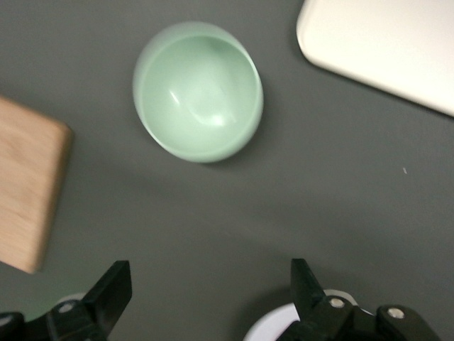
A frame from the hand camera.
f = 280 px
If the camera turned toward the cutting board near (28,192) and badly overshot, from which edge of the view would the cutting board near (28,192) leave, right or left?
right
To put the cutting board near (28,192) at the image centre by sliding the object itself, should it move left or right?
right
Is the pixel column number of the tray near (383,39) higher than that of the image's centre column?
yes
